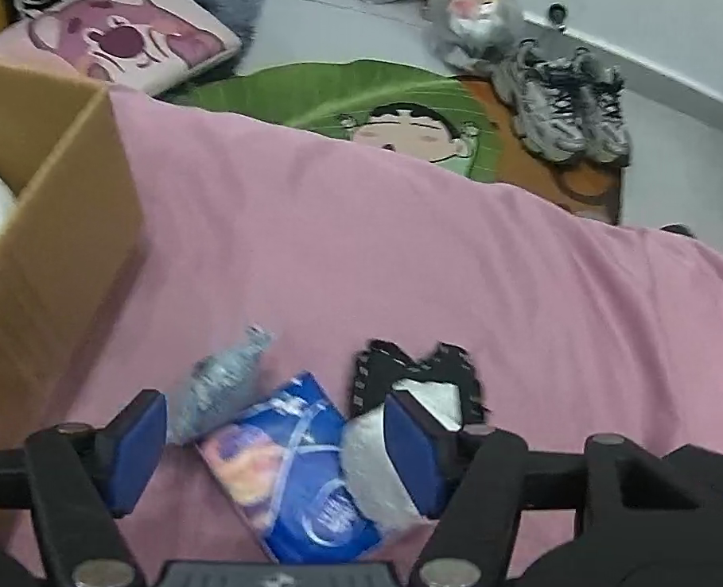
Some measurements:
Work out how far the cardboard box seen at (x=5, y=225) is from the crumpled white tissue wad seen at (x=375, y=479). In inches, please. Return JSON.
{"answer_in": 5}
Work out how far point (x=673, y=0) is from the green cartoon mat seen at (x=363, y=104). In inches, please. Return JSON.
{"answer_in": 28}
Work out how far the blue tissue pack seen at (x=291, y=470) is from the pink cushion seen at (x=132, y=37). In inches, please. Return JSON.
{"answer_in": 33}
Work out how far the pink bed sheet seen at (x=522, y=287) is from point (x=674, y=136). In inches, please. Return JSON.
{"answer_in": 44}
Work out how far point (x=513, y=496) is from point (x=118, y=67). In inches, please. Return JSON.
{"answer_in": 35}
Work out how far point (x=441, y=328) is from point (x=660, y=137). In inches, please. Return JSON.
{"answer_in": 44}
What distance separates the blue tissue pack seen at (x=291, y=470) from the camera? In inches, please. Return JSON.
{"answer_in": 8}
What's the range from the camera to the pink bed sheet seen at (x=522, y=287)? In inches, please. Return JSON.
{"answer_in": 11}
